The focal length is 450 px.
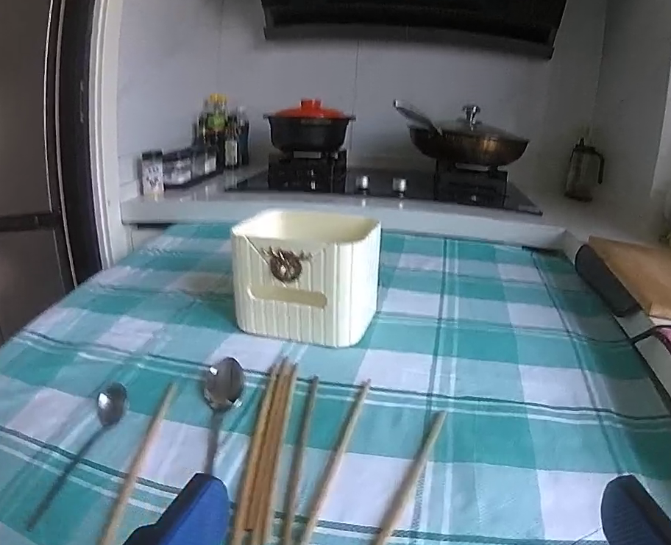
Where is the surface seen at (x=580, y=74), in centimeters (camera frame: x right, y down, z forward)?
(75.0, -67.9, 121.3)

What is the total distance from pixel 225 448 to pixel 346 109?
4.149 ft

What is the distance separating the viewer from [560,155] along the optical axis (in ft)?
4.311

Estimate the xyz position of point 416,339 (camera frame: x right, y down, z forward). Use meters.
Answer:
(0.098, 0.081, 0.536)

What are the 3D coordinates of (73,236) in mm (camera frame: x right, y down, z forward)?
(-668, -114, 1009)

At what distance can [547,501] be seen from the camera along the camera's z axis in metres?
0.290

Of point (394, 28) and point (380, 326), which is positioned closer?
point (380, 326)

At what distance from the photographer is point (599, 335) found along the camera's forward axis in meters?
0.542

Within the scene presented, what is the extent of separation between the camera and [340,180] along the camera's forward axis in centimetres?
119.2

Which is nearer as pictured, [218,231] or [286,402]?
[286,402]

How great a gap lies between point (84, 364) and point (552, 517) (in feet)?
1.696

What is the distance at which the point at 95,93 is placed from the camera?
0.868 m

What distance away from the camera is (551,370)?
1.524ft

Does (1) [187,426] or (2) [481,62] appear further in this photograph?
(2) [481,62]

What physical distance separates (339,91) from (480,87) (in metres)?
0.446

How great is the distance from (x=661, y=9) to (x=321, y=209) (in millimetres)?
969

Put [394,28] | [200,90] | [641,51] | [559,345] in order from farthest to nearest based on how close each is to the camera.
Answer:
[200,90] → [394,28] → [641,51] → [559,345]

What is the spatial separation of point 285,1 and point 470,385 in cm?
123.6

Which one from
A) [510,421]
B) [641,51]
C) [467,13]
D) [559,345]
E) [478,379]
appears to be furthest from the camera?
[467,13]

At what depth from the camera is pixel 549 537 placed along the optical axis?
0.257 meters

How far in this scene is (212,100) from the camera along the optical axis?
53.80 inches

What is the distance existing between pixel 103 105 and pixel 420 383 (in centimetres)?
92.0

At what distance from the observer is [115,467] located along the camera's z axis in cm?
33.1
